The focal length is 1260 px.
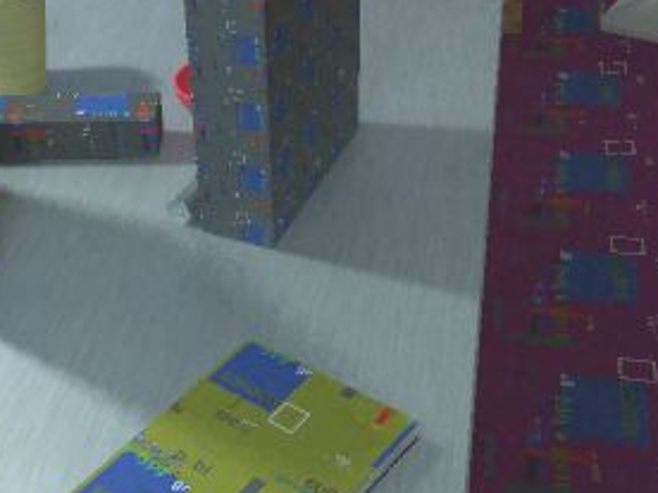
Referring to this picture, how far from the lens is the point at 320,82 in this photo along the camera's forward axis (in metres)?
0.938

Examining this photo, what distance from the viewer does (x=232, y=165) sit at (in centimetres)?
88.9

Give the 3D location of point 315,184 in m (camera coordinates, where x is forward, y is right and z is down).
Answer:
(0.978, -0.010, -0.047)

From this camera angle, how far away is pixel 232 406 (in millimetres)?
772

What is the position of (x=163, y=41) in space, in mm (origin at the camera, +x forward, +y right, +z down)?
(1183, -154, -193)

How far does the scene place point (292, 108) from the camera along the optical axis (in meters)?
0.893

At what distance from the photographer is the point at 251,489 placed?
2.363 feet

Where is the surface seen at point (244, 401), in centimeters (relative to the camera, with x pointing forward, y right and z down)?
(77.6, -5.1, 9.3)

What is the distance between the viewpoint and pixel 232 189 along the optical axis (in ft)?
2.958

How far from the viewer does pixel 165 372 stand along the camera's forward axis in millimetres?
815

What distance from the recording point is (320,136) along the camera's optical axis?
3.164 ft

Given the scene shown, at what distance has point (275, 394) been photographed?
0.781m
